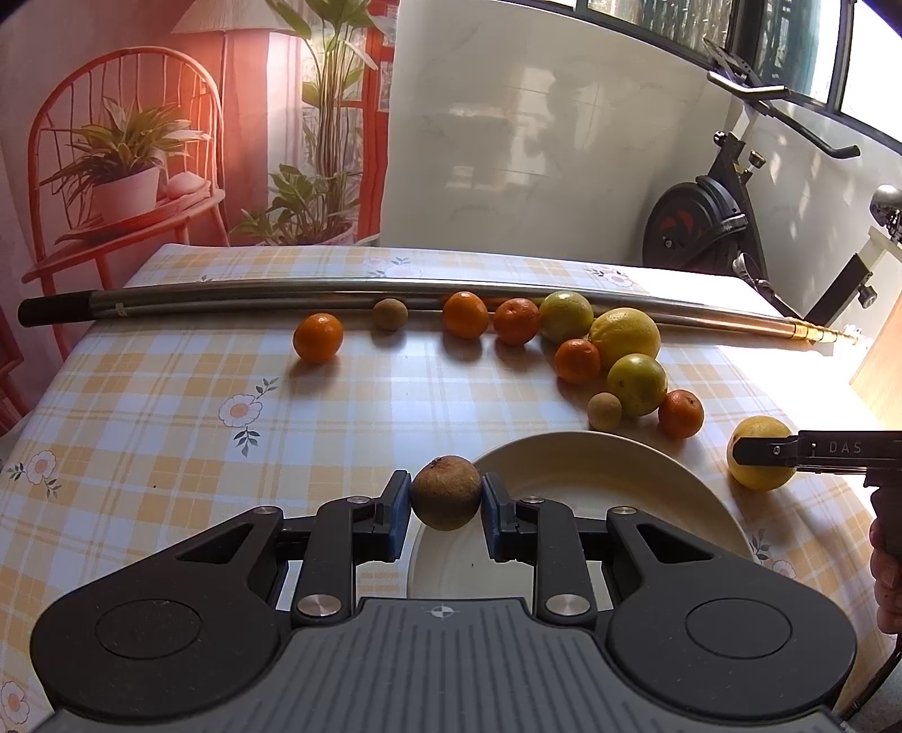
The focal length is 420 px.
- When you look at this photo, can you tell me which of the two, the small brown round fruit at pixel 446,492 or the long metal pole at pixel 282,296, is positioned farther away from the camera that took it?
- The long metal pole sits farther back.
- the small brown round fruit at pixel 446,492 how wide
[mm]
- My estimate is 26 millimetres.
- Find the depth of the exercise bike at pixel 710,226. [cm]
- Roughly 104.4 centimetres.
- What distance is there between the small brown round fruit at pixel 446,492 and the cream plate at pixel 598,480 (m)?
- 0.144 metres
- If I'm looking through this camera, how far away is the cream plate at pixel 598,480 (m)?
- The camera is 0.243 metres from the cream plate at pixel 598,480.
